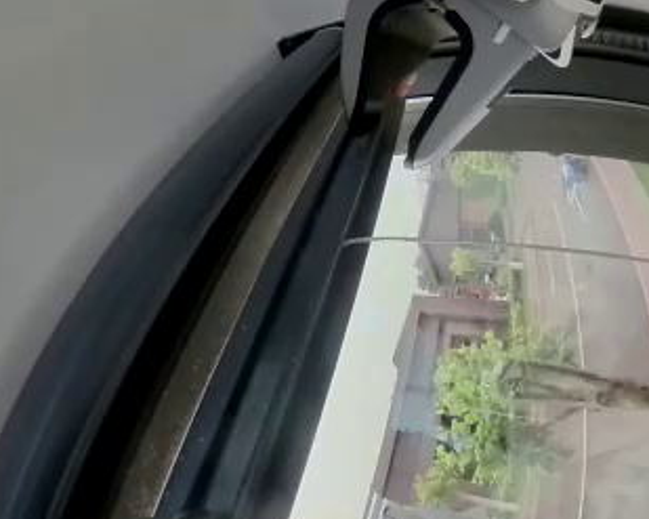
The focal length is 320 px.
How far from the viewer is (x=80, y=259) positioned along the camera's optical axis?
194 millimetres

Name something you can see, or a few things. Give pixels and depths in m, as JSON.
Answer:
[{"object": "screen bar", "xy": [292, 320], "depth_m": 0.113}]

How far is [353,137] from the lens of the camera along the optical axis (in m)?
0.18

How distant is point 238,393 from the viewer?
0.314 ft

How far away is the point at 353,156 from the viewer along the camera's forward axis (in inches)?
6.71

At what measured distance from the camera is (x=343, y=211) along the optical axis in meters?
0.15

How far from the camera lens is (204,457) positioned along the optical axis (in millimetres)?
83

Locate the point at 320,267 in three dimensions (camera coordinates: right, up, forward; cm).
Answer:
(-0.2, -0.3, 12.8)

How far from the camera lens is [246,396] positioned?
9.6cm

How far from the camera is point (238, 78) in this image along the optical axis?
37.2 cm

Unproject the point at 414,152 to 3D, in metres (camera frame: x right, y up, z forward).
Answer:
(0.051, 0.062, 0.187)
